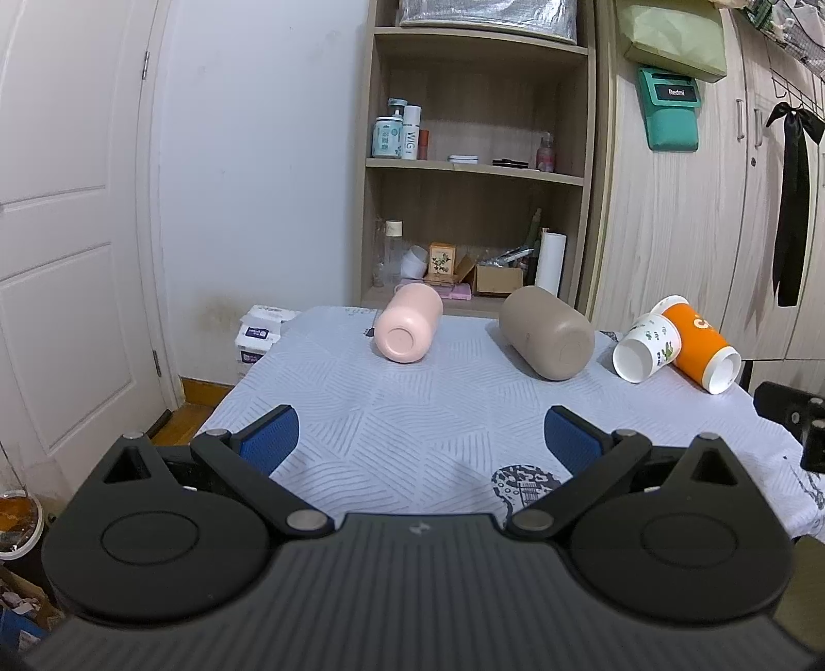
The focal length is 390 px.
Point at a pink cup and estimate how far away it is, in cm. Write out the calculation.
Location: (405, 327)
Endpoints: (385, 310), (433, 335)
Apparent span = √((433 - 385)² + (335 - 310)²) = 54 px
Real span ≈ 5.4 cm
Depth = focal length · real span / apparent span = 390 · 5.4 / 54 = 39.0 cm
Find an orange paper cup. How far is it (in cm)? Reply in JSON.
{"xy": [706, 357], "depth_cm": 35.0}
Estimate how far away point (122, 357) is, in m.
1.036
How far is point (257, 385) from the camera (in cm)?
32.6
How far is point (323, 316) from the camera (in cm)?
49.9
